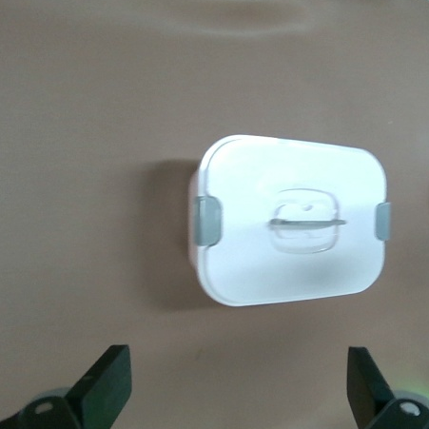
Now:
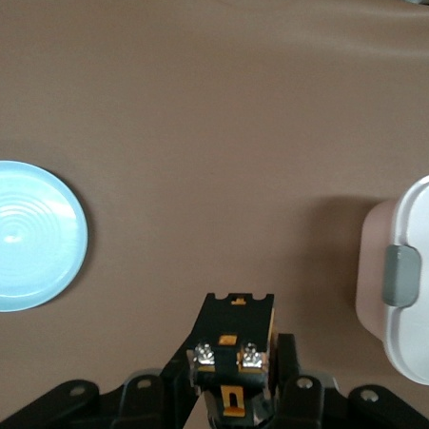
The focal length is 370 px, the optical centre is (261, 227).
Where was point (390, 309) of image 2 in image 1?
[200, 249]
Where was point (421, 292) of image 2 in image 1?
[224, 232]
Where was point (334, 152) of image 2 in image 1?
[160, 121]
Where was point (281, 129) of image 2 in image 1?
[105, 100]
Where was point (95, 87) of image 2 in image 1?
out of view
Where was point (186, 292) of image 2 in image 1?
[23, 258]
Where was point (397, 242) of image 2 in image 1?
[200, 193]
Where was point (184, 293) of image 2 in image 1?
[20, 259]
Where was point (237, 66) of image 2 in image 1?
[52, 37]
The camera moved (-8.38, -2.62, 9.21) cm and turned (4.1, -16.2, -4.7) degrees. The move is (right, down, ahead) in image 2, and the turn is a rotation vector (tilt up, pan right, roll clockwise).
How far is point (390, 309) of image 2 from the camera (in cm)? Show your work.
Same point in image 1: (200, 249)
Lens distortion: small
With the camera's turn undone = (200, 249) rotated by (-4.1, 16.2, 4.7) degrees = (303, 275)
Shift in x = 303 - 390 = -87 px
Pixels from centre = 303 - 261 = 42 px
Depth = (focal length · move right - pixels from centre · move ahead) / shift = (370 · (-8.38) - 42 · 9.21) / (-87) = (-3100.6 - 386.82) / (-87) = -3487.42 / (-87) = 40.1 cm
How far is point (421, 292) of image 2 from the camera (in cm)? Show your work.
Same point in image 1: (224, 232)
Lens distortion: small
With the camera's turn undone = (224, 232) rotated by (-4.1, 16.2, 4.7) degrees = (328, 260)
Shift in x = 328 - 421 = -93 px
Pixels from centre = 328 - 261 = 67 px
Depth = (focal length · move right - pixels from centre · move ahead) / shift = (370 · (-8.38) - 67 · 9.21) / (-93) = (-3100.6 - 617.07) / (-93) = -3717.67 / (-93) = 40.0 cm
